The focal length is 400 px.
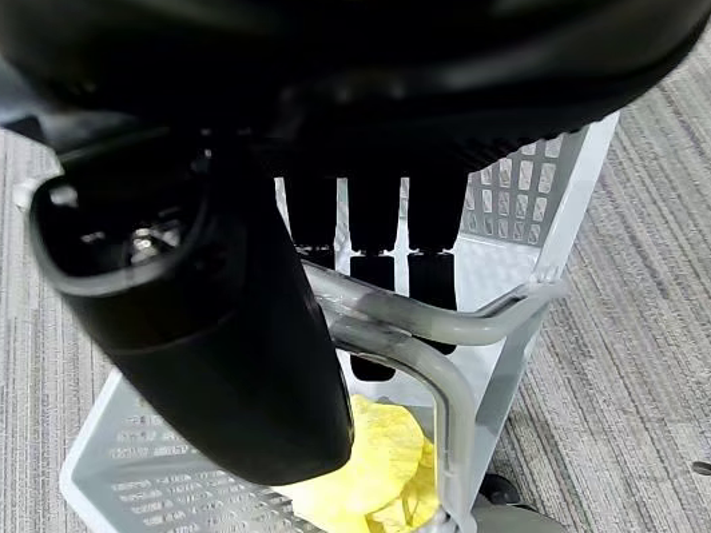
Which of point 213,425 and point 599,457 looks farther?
point 599,457

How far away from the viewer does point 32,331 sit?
2.839 ft

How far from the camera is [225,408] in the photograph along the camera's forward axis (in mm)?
64

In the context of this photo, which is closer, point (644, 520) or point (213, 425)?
point (213, 425)

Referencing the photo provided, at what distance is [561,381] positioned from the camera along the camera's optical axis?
0.559 m

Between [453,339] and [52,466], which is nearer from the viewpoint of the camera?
[453,339]

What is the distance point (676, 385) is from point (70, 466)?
0.681 metres

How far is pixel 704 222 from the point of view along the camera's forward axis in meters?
0.587

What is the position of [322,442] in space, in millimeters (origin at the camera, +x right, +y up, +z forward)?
(-7, -37, 81)

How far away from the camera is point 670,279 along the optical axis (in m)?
0.572

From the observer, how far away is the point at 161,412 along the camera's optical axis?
6.7 centimetres

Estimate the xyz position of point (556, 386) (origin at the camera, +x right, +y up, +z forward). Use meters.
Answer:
(0.282, -0.169, 0.558)

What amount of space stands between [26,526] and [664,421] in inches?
42.45

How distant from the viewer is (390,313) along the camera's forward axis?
104 millimetres

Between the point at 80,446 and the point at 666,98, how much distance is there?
2.917 ft

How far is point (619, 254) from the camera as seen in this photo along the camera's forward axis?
60.0 centimetres

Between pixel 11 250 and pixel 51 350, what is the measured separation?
1.127 feet
